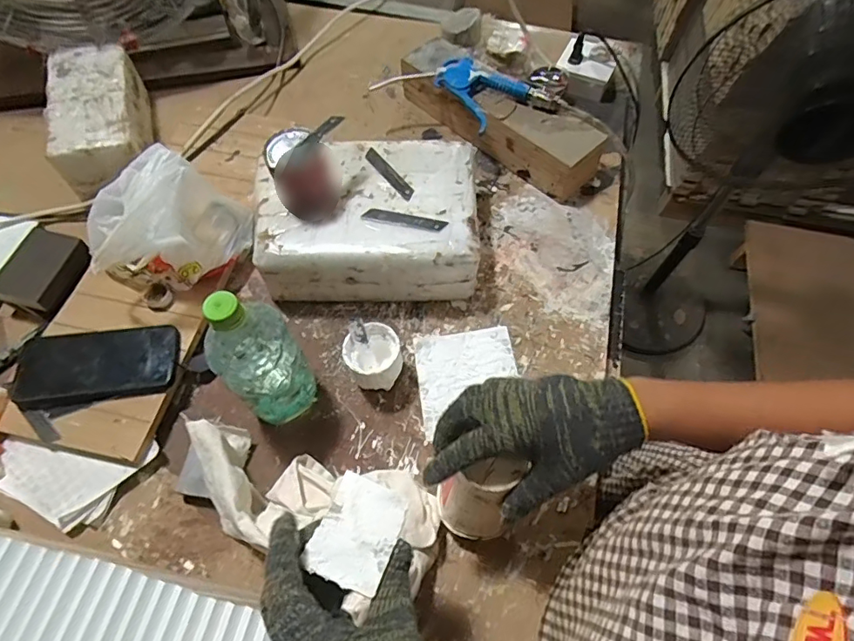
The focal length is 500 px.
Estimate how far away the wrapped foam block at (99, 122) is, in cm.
73.8
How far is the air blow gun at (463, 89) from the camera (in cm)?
71.9
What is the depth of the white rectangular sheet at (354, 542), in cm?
35.2
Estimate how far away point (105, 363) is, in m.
0.564
